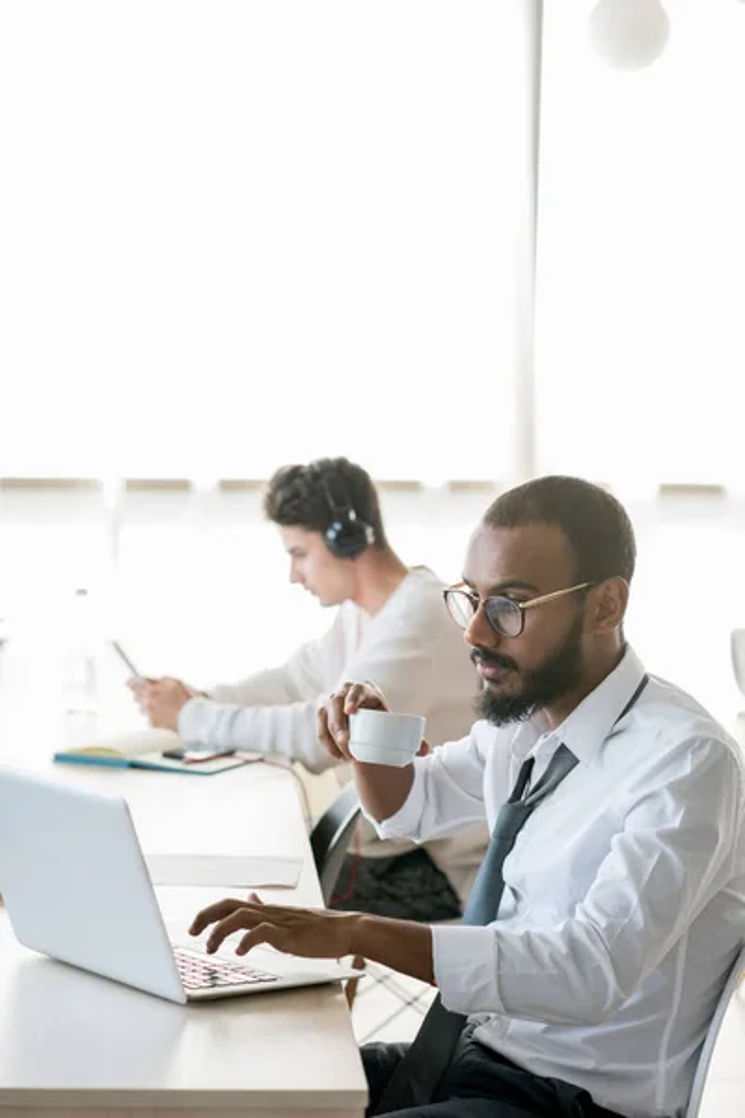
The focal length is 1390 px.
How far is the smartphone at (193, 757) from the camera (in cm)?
286.3
